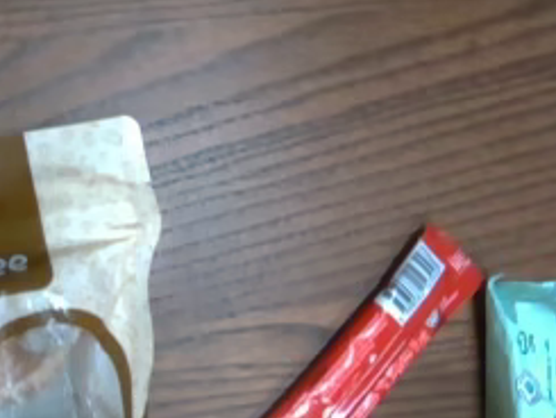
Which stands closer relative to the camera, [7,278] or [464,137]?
[7,278]

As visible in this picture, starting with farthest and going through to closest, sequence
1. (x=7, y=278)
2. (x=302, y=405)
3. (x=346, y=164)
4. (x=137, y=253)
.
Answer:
(x=346, y=164) > (x=302, y=405) > (x=137, y=253) > (x=7, y=278)

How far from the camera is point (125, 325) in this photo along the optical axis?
0.27m

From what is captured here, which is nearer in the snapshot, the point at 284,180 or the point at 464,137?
the point at 284,180

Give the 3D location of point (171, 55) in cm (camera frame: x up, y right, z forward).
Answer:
(6.2, -4.4, 29.9)

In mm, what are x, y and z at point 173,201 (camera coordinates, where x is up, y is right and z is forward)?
(3, -42, 294)

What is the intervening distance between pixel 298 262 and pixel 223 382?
0.06m

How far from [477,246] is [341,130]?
0.08 metres

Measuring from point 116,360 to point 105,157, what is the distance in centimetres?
7.7

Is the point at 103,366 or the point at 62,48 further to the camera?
the point at 62,48

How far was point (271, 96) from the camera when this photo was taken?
0.31 m

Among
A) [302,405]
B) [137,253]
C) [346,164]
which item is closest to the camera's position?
[137,253]

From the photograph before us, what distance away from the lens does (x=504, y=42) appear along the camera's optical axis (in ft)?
1.15

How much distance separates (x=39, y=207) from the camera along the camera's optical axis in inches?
10.28

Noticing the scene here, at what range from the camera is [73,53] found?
0.29 meters

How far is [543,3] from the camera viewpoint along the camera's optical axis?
359 mm

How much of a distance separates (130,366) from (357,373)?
9.1 centimetres

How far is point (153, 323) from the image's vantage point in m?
0.29

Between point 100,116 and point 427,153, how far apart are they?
14.1 centimetres

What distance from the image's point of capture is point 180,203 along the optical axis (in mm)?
294

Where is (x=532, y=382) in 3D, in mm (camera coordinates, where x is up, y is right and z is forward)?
(-69, 98, 312)

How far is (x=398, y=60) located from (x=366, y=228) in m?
0.07

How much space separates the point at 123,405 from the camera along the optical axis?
26.8 centimetres
